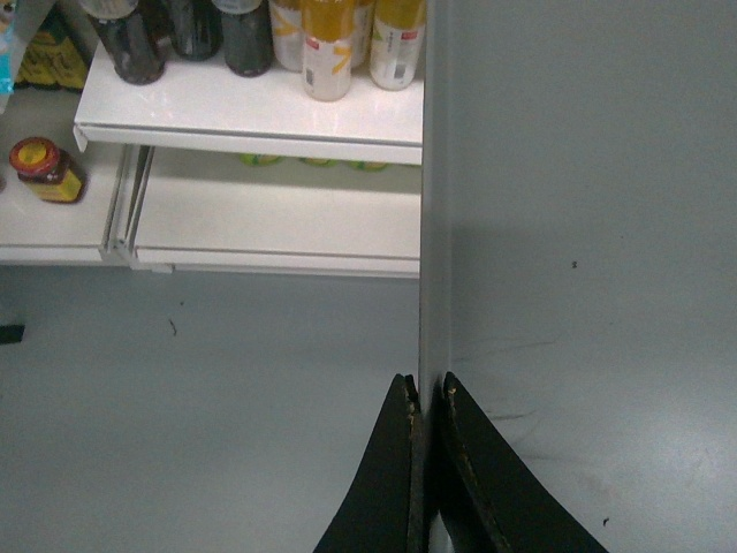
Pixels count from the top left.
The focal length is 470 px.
the point at (658, 342) depth value:
4.4 inches
straight-line distance the point at (66, 233) to the point at (668, 479):
37.7 inches
deeper of the point at (290, 40) and the point at (668, 479):
The point at (290, 40)
the point at (263, 225) or the point at (578, 80) farther away:
The point at (263, 225)
camera range to the point at (379, 441):
3.0 inches
distance from the point at (578, 80) to the point at (658, 342):
2.9 inches
